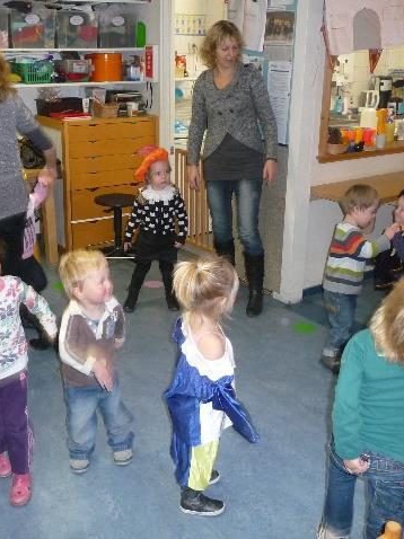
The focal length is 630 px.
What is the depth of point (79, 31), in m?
4.840
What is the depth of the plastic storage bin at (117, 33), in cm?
504.7
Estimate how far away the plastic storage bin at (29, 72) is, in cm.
472.3
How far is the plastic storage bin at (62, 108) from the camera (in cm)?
493.4
